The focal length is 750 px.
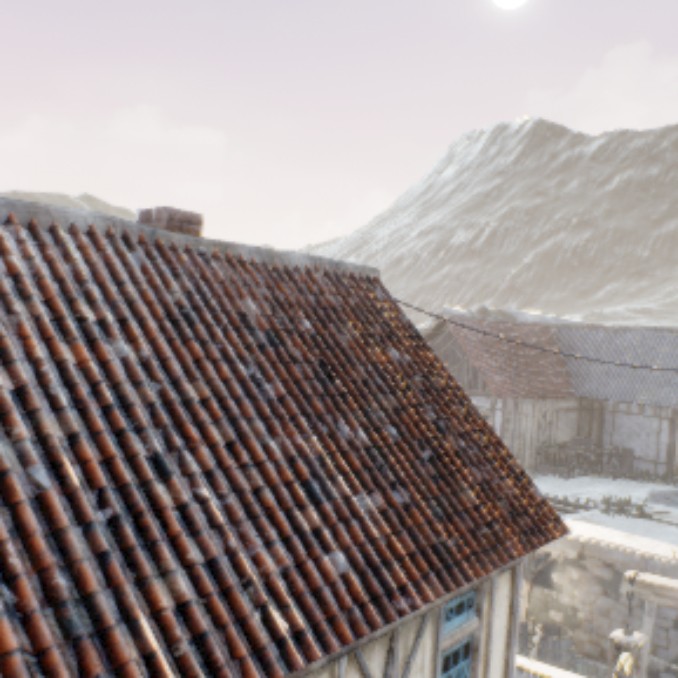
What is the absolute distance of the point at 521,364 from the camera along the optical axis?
30.6 m

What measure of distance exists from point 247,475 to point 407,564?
1597 mm

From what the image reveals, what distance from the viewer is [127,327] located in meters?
6.17

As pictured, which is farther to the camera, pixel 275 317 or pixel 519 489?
pixel 519 489

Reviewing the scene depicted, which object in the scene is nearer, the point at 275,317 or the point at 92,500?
the point at 92,500

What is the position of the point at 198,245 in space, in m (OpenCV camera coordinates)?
(-1.44, -0.94, 7.86)

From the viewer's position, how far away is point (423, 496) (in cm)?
721

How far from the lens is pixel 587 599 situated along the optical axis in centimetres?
1921

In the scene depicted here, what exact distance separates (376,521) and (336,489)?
448mm

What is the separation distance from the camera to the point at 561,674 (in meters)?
11.1

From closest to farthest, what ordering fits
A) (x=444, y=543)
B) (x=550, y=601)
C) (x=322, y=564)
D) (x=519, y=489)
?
(x=322, y=564), (x=444, y=543), (x=519, y=489), (x=550, y=601)

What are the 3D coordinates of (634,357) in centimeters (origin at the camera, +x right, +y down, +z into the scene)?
(1237, 87, 3096)

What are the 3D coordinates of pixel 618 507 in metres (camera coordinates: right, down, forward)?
(8.91, 5.43, 23.39)

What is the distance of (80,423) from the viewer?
5.17 metres

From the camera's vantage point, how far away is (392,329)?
9509 mm

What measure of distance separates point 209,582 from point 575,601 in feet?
56.2

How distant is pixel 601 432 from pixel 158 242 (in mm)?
27572

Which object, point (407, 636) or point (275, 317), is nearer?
point (407, 636)

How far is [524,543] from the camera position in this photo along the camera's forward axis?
7.76 meters

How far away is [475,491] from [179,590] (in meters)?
4.09

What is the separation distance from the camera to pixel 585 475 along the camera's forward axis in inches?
1145

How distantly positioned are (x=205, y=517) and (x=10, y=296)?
2.15 metres

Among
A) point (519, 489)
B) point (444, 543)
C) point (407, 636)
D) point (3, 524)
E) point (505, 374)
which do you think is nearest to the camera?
point (3, 524)
